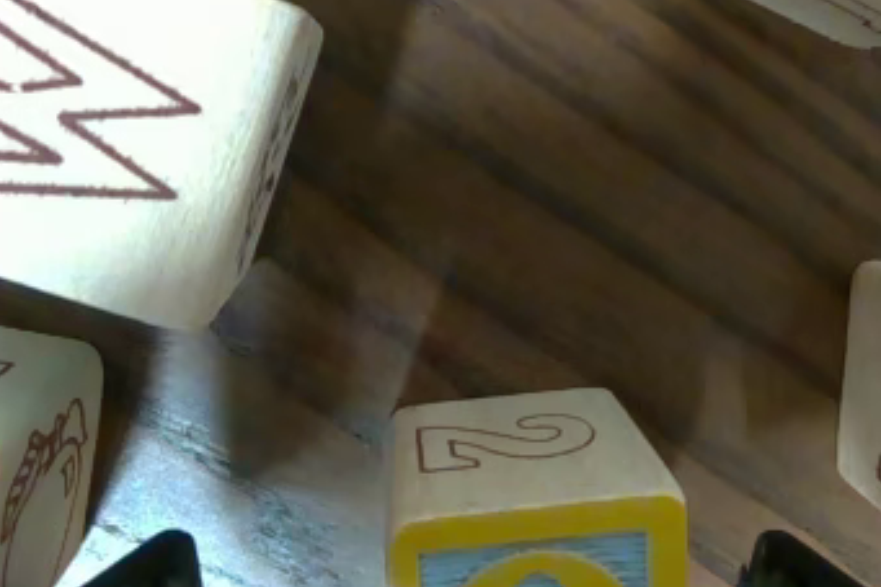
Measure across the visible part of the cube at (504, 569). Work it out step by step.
Actual size ≈ 2.9 cm
Endpoints: (388, 571), (685, 568)
Size in the image = √((685 - 388)² + (571 - 568)²) = 297 px
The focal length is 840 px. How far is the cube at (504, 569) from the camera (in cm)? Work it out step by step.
Depth = focal length · actual size / size in the image = 840 · 2.9 / 297 = 8.2 cm
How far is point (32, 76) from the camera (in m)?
0.07
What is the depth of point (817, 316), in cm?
11.0
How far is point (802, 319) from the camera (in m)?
0.11
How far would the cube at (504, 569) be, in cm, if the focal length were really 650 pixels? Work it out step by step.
Depth = focal length · actual size / size in the image = 650 · 2.9 / 297 = 6.3 cm
